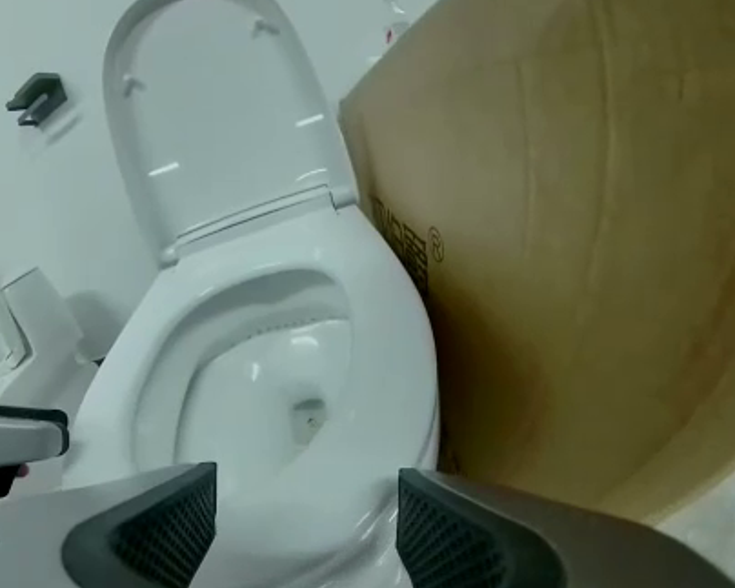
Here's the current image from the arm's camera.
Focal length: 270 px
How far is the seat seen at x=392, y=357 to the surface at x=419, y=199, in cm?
17cm
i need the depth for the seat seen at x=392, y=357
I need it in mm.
179mm
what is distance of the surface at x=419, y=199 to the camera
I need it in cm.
28cm
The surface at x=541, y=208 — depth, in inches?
5in
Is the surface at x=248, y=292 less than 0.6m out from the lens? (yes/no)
Yes
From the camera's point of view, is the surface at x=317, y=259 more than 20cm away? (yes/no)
Yes
